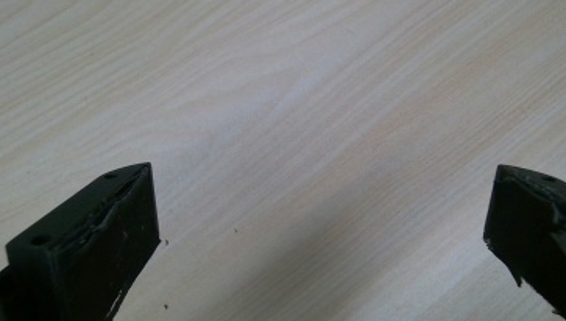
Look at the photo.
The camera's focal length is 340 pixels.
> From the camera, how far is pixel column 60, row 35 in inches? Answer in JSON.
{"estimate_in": 8}
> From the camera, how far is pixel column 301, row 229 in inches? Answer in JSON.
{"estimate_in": 6}
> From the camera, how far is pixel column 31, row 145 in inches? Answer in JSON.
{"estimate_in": 7}
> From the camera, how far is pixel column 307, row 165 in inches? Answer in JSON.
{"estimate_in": 7}
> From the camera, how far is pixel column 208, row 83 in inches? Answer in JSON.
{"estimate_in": 7}
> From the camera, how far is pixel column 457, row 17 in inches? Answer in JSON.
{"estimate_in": 8}
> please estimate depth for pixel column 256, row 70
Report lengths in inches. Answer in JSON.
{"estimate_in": 7}
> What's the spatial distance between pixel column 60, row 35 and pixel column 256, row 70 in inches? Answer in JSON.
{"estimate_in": 5}
